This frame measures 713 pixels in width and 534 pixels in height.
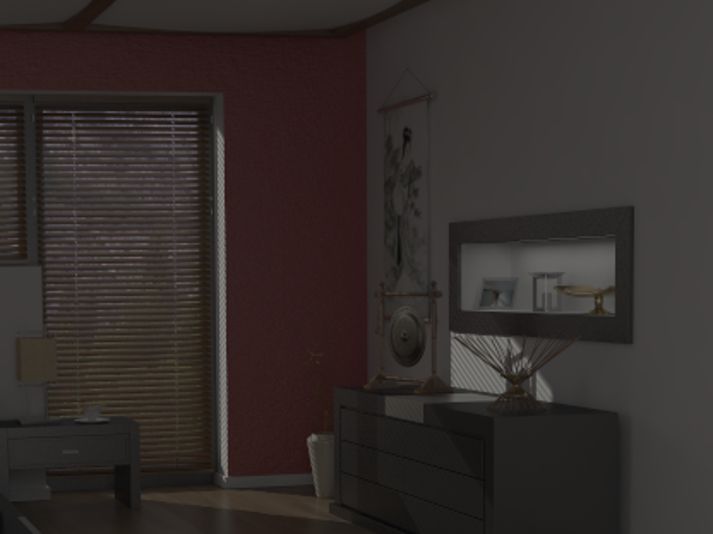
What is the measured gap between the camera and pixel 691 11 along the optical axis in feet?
18.1

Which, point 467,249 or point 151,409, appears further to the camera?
point 151,409

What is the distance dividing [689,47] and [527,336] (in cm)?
155

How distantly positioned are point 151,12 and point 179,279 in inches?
66.5

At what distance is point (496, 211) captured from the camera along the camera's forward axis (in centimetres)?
690

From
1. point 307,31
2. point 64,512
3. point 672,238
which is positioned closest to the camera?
point 672,238

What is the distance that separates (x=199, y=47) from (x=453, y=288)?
76.5 inches

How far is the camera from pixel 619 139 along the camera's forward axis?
5.93 m

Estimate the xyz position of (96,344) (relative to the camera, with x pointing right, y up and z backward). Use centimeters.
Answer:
(-138, -41, -800)

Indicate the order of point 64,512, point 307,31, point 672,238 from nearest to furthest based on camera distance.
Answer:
point 672,238, point 64,512, point 307,31

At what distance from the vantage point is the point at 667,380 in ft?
18.4

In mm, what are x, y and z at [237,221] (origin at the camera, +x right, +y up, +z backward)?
(-632, 242, -8097)

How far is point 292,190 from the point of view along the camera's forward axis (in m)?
8.20

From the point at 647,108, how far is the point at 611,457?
128cm

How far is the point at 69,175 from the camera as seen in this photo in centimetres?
795

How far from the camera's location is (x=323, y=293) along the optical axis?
8263 mm

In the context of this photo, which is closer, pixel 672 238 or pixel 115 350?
pixel 672 238

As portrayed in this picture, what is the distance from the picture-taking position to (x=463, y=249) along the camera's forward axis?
7237 mm

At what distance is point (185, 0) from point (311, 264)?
195 centimetres

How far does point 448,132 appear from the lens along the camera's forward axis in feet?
24.2

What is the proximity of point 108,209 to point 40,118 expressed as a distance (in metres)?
0.60

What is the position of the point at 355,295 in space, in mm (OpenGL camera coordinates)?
(-8, -155, -8327)

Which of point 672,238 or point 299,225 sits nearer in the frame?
point 672,238
